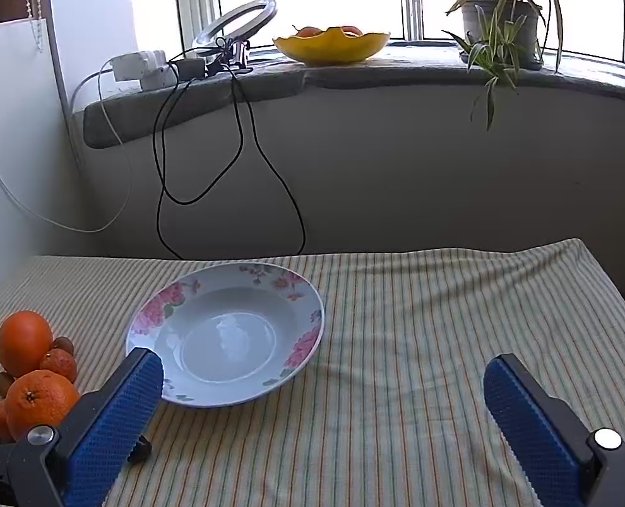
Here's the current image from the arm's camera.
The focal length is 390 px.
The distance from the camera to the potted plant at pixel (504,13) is 402 mm.
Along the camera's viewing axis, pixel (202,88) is 547 mm out.
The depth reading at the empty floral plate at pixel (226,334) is 347 mm.
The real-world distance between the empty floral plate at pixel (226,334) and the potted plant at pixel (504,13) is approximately 522 mm.
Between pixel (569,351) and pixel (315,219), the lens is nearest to pixel (569,351).
